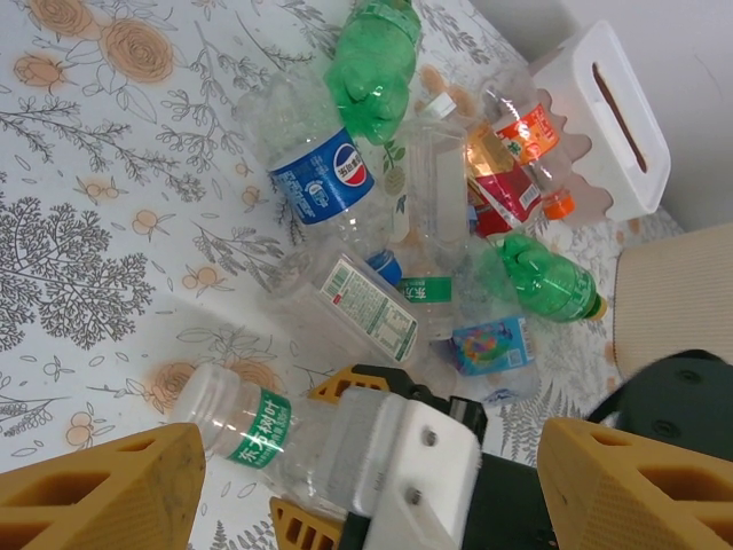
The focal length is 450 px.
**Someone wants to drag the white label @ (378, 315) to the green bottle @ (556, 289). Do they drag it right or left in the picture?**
Right.

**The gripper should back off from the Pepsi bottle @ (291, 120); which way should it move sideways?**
Right.

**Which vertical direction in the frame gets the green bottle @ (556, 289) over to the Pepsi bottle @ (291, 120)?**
Up.

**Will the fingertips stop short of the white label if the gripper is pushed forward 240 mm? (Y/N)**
N.

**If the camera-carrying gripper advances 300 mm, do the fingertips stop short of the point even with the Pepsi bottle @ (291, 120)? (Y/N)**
N.

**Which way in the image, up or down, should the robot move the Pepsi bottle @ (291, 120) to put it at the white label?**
Down.

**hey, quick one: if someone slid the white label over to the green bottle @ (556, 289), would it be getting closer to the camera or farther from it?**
Farther.

